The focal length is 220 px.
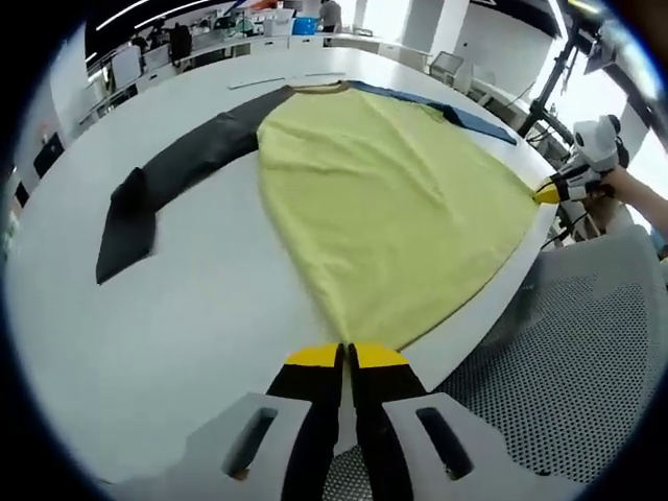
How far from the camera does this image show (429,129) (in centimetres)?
29.6

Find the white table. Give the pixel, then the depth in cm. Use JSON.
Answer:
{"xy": [188, 323], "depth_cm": 11.5}

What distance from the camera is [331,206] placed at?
7.07 inches

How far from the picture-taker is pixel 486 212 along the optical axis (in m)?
0.209

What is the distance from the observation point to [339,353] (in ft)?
0.325

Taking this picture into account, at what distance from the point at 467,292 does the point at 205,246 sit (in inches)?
8.19

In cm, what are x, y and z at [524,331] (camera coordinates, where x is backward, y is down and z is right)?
(-13.8, 7.4, 16.2)

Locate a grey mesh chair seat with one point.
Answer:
[564, 365]

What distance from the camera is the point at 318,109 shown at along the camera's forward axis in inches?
11.06

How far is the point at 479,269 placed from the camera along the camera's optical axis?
0.548 feet

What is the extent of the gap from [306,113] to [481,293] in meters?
0.306

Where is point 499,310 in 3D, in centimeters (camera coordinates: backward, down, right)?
(-14.9, 5.3, 13.3)

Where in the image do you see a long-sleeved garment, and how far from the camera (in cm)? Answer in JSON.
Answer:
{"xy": [387, 209], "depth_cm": 18.6}

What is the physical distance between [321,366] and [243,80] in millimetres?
582

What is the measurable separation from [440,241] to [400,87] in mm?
476

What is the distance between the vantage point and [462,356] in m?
0.127

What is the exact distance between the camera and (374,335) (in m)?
0.130

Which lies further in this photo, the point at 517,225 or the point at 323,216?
the point at 517,225

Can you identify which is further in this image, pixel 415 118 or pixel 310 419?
pixel 415 118

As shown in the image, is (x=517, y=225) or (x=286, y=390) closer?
(x=286, y=390)
